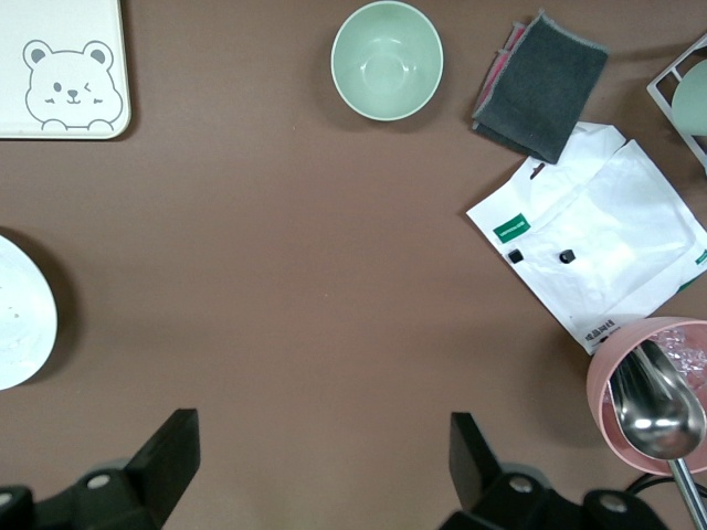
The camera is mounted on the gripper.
camera to the grey cloth at (541, 84) distance pls
Answer in cm.
49.1
How far does the spoon at (657, 410) lie from the point of view of this shot? Answer in cm.
51.5
depth from camera for the pink cup at (600, 381)
Answer in cm.
51.6
From this vantage point, how far off is the white pouch at (597, 236)? Answer in cm.
53.5
Report the depth value at the green bowl at (387, 57). Answer in cm.
49.0
Give me the depth of the surface at (449, 83). Answer in cm.
50.6
What distance separates the surface at (473, 103) from the camera? Answer in cm.
51.0
